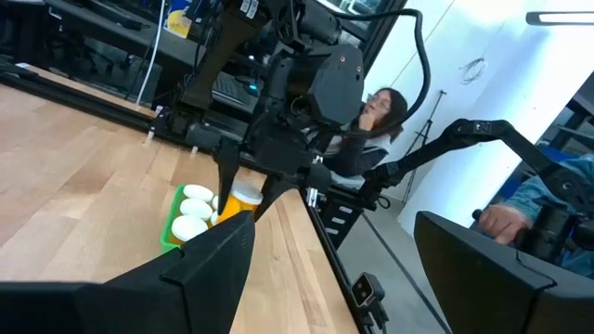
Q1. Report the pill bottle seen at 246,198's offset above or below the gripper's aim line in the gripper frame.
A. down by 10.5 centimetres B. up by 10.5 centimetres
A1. A

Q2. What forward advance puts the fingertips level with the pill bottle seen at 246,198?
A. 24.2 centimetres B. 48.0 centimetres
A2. A

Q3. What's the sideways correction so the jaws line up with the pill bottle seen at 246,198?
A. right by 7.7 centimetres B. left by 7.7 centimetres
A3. B

